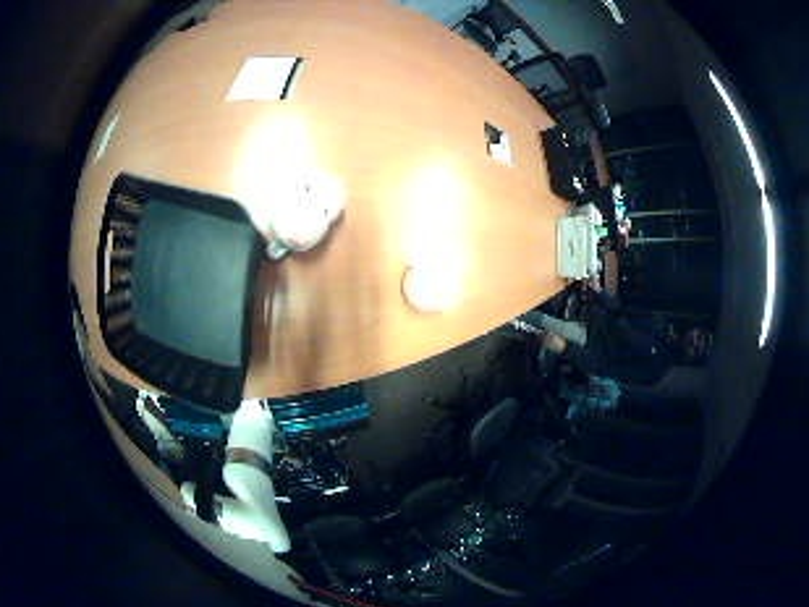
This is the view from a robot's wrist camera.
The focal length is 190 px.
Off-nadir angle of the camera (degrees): 30 deg
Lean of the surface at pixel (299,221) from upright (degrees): 77 deg
